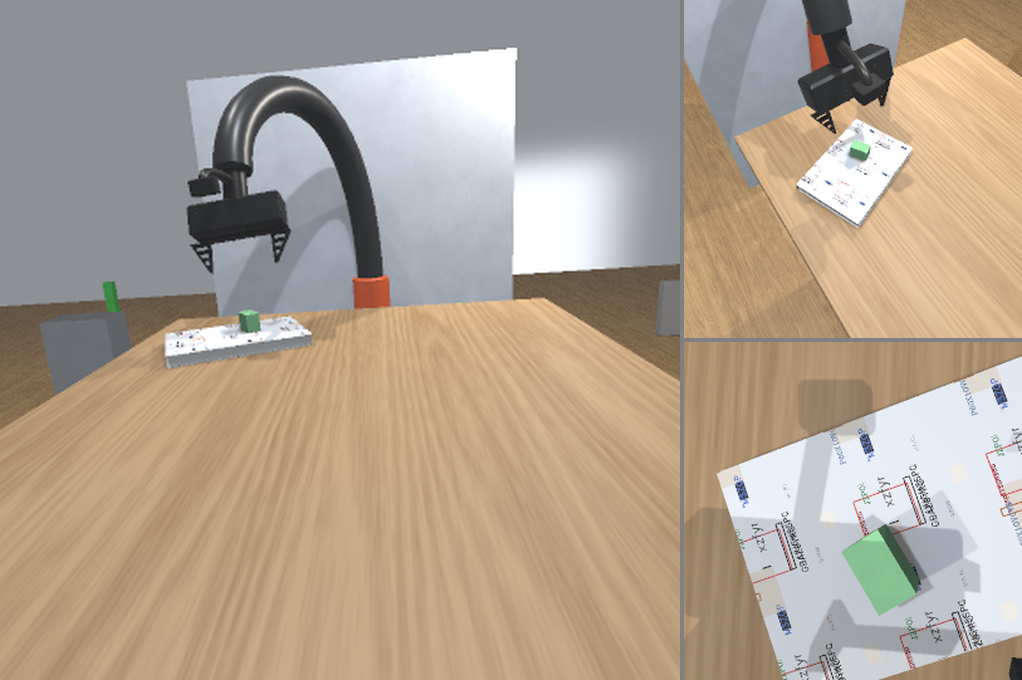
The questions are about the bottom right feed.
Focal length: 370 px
Operator: In this photo, does the book at pixel [958, 513] lie less than 14 cm from the point the shot was taken from?
Robot: nope
Operator: In this picture, how far from the camera is the block at pixel [881, 570]?
Robot: 18.5 cm
Operator: Is the surface at [745, 623] out past 56 cm from the camera?
Robot: nope
